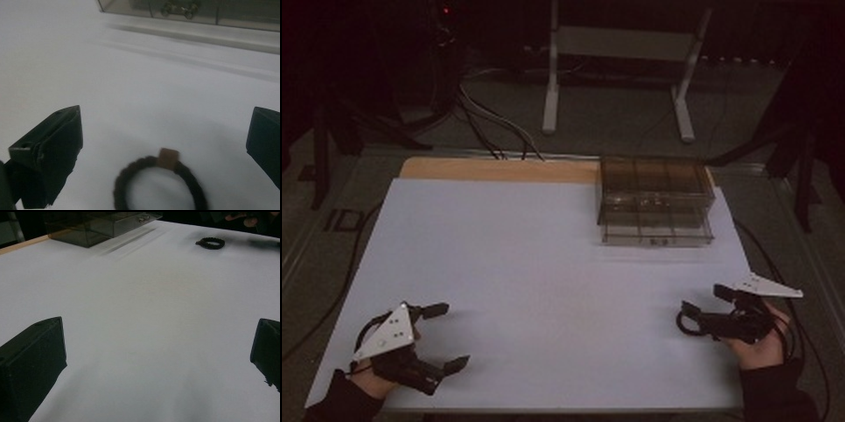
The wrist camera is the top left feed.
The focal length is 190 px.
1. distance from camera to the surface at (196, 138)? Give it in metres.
It's 0.151 metres away.
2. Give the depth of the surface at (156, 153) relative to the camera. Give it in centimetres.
Depth: 15.1 centimetres.
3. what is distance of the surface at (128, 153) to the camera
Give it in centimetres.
I'd estimate 15.6 centimetres.
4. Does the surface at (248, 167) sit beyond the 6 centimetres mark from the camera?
yes
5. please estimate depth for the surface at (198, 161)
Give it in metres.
Close to 0.140 metres.
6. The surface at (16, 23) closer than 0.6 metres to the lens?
yes
